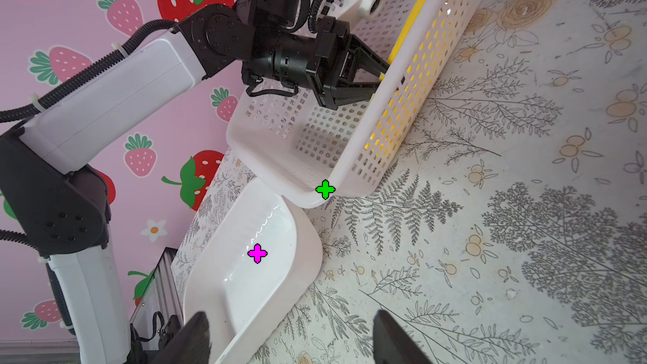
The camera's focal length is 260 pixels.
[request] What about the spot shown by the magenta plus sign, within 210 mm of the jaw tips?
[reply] No.
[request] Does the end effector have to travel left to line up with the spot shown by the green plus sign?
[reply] No.
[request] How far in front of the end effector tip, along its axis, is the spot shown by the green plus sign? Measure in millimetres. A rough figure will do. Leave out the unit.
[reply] 131
